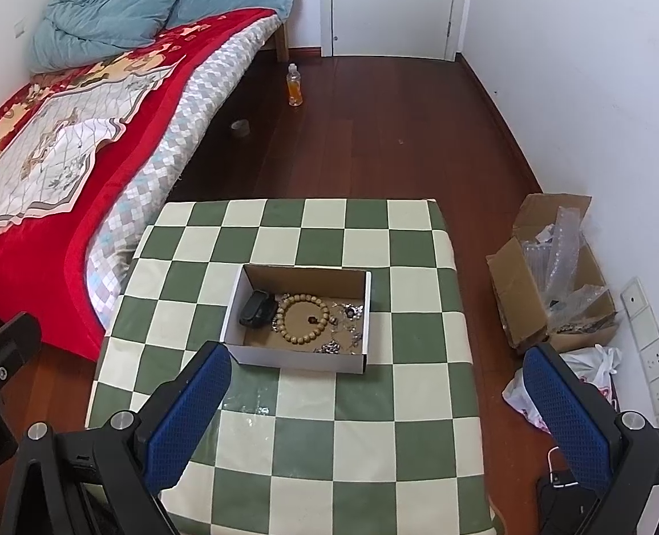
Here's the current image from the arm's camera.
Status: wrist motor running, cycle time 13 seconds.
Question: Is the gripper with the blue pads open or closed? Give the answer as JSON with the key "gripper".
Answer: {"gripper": "open"}

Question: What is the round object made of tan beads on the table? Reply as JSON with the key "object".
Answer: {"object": "beaded bracelet"}

Question: Distance from camera: which is greater, the spot at pixel (583, 50) or the shallow white cardboard box at (294, 359)? Tell me briefly.
Answer: The spot at pixel (583, 50), I'd say.

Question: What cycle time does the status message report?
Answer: The reported cycle time is 13 seconds.

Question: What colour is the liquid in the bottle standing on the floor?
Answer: Orange

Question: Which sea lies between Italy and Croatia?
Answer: The Adriatic Sea lies between Italy and Croatia.

